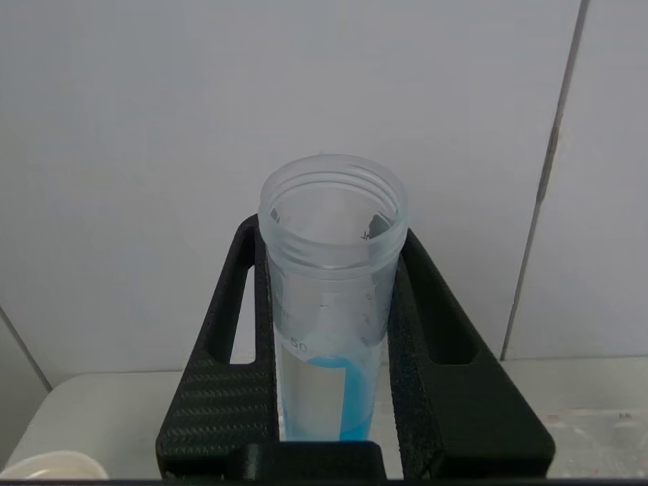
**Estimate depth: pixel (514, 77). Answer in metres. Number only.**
0.247

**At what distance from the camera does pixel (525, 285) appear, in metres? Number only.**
0.334

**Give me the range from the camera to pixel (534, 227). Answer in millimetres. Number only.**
304

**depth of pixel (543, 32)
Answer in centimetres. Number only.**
23.4

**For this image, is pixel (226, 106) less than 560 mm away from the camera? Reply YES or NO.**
YES

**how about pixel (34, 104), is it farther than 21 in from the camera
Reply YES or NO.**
NO

